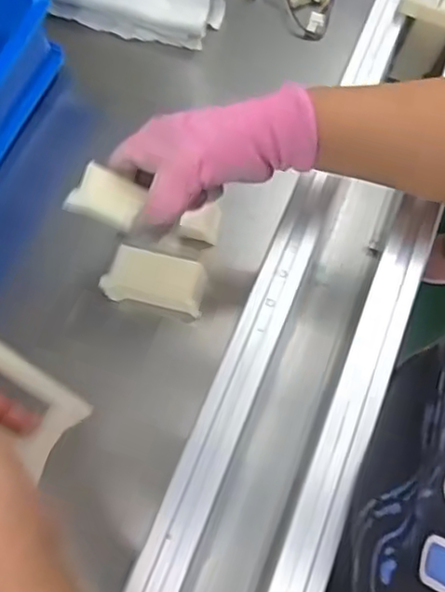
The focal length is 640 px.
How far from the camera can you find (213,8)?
0.650 m

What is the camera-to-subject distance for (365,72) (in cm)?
64.5

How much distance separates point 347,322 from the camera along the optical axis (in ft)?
2.428

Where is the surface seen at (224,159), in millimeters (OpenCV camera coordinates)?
(2, -84, 381)

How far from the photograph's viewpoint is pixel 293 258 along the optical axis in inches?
17.87

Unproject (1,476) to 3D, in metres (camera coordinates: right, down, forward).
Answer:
(-0.103, 0.082, 0.319)

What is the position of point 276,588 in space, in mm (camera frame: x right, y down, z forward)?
(38, 198, 484)

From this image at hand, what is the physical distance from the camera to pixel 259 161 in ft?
1.280

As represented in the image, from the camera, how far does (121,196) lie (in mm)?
417

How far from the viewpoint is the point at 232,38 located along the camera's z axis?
2.375ft

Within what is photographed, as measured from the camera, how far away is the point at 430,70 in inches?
21.95

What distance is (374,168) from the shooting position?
1.339 feet
